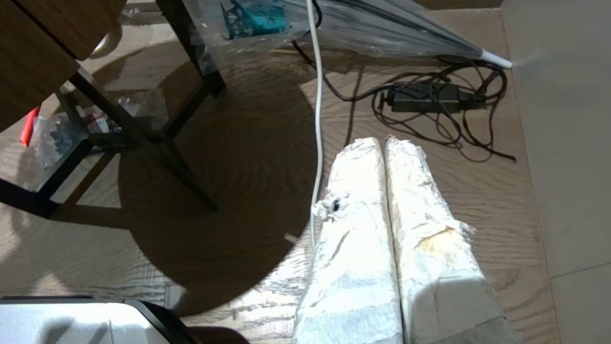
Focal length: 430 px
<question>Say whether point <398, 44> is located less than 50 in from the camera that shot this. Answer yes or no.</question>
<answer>Yes.</answer>
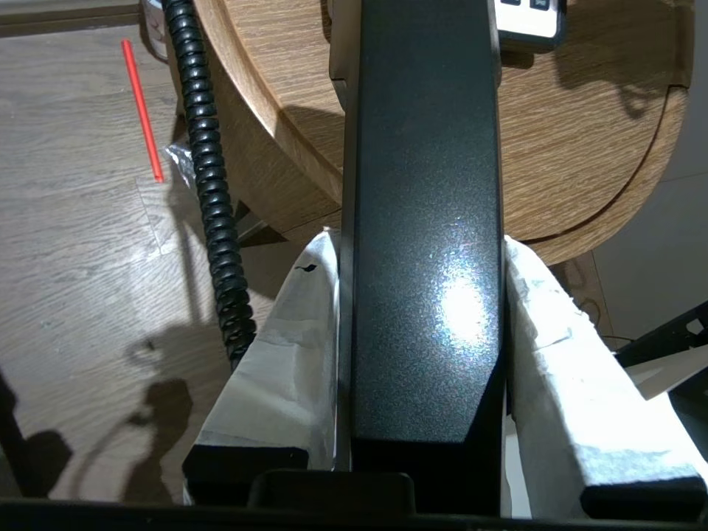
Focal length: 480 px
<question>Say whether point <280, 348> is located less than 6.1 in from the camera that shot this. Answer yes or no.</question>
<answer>Yes.</answer>
